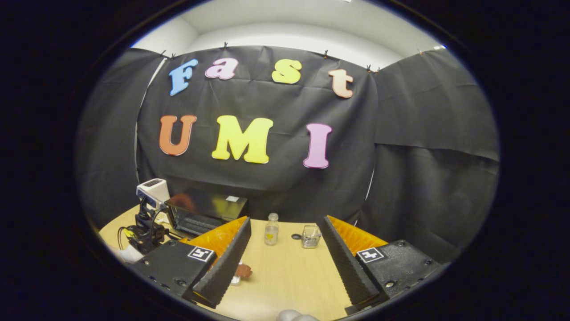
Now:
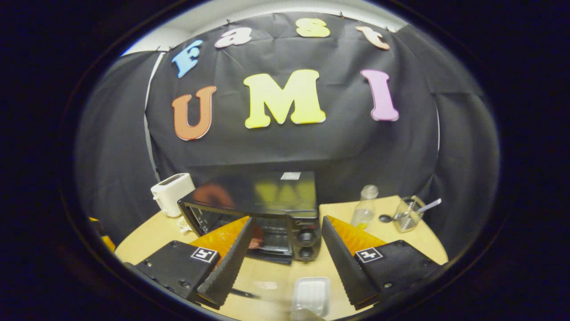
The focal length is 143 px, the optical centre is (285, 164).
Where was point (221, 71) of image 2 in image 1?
[203, 102]
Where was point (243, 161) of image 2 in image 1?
[206, 180]
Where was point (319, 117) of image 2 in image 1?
[263, 160]
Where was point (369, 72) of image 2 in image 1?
[313, 126]
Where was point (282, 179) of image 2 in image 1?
[226, 200]
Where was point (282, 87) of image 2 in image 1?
[243, 131]
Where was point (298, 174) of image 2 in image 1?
[237, 198]
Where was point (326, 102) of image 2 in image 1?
[272, 148]
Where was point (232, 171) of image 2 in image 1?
[197, 186]
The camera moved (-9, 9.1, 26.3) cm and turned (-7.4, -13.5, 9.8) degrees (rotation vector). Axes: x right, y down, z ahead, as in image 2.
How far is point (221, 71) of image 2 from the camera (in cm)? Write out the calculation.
Match in image 1: (203, 102)
Lens distortion: too large to triangulate
Estimated depth ≈ 52.5 cm
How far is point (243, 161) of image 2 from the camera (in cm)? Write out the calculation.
Match in image 1: (206, 180)
Lens distortion: too large to triangulate
Estimated depth ≈ 64.4 cm
